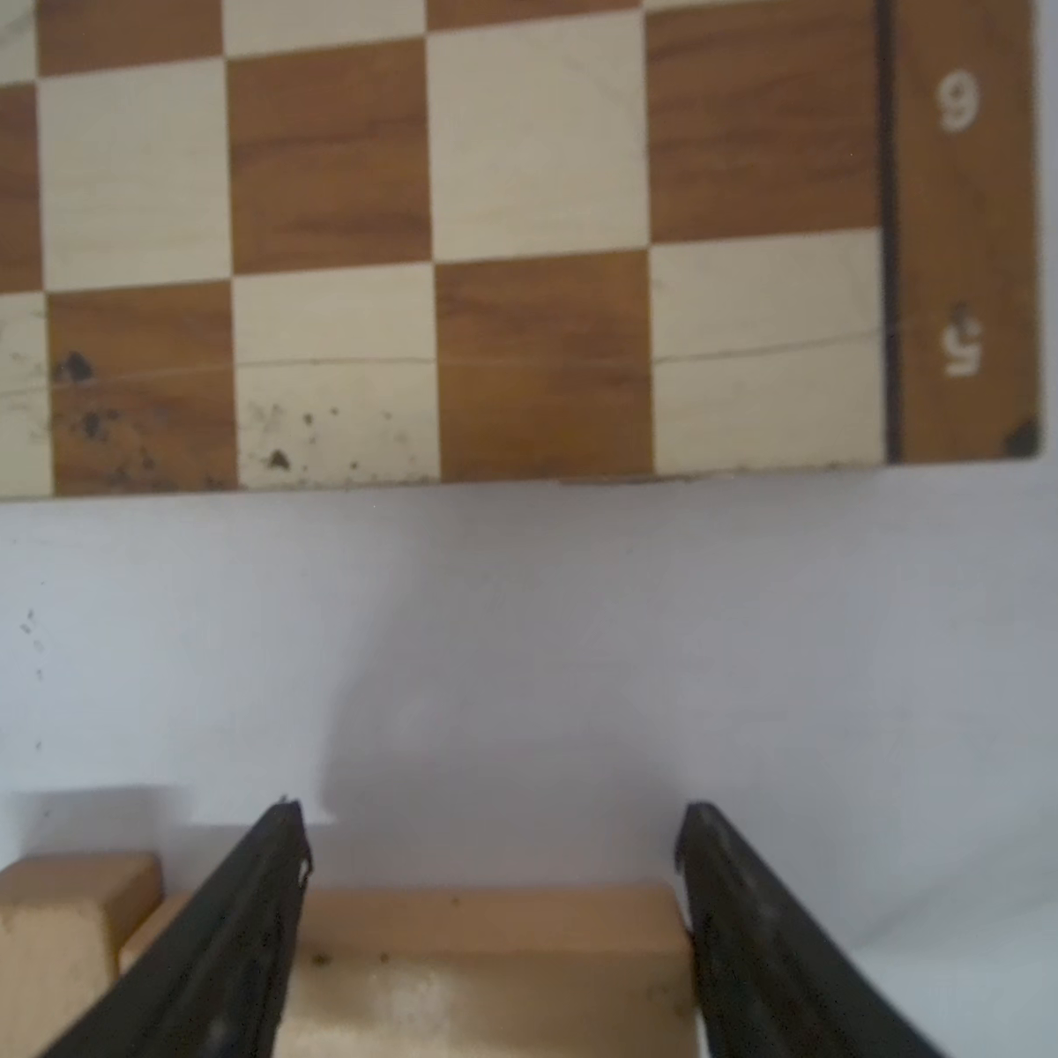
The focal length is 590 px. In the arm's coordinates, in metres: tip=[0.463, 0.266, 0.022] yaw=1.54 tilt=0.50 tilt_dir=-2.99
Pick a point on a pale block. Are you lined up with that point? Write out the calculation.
Pale block: at (485, 953)
Going straight down, the gripper lands at: (494, 820)
Error right in the image ≈ -0.001 m
Error up in the image ≈ -0.013 m
Image right, in the arm's axes = (cos(yaw), sin(yaw)) = (cos(1.54), sin(1.54)) = (0.031, 1.000)
Image up, in the arm's axes = (-sin(yaw), cos(yaw)) = (-1.000, 0.031)
Move = error right × image right + error up × image up = -0.001 × (0.031, 1.000) + (-0.013) × (-1.000, 0.031) = (0.013, -0.001) m
Goal = tip + move = (0.463, 0.266) + (0.013, -0.001) = (0.476, 0.265) m
Length of the move = √(0.013² + (-0.001)²) = 0.013 m
Lined up (within 0.02 m)? 0.013 < 0.02, so yes
